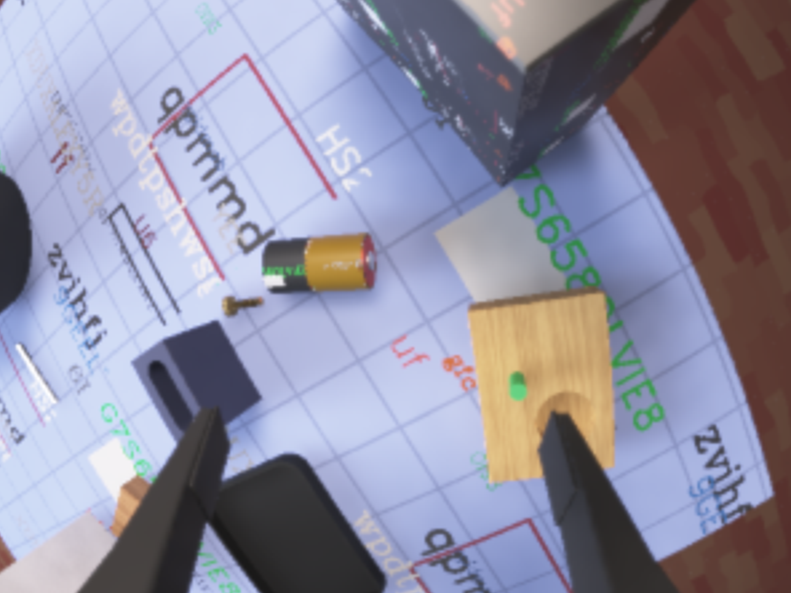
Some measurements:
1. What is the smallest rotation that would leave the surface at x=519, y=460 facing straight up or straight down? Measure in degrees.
Around 0 deg
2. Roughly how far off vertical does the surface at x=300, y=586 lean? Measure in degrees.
Around 90 deg
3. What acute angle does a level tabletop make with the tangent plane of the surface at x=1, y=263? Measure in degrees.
Around 77 deg
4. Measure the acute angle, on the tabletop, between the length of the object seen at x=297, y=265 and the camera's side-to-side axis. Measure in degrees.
Around 4 deg
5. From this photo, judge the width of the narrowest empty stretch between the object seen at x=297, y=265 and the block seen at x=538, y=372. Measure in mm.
Around 57 millimeters
